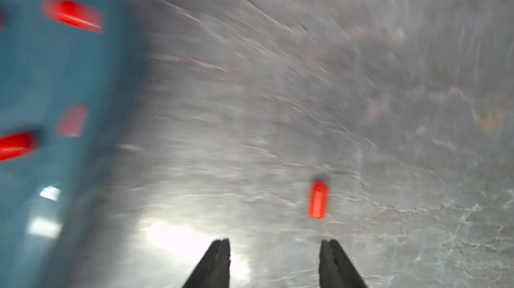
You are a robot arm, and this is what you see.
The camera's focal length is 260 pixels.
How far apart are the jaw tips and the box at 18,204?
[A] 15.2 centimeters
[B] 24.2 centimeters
A
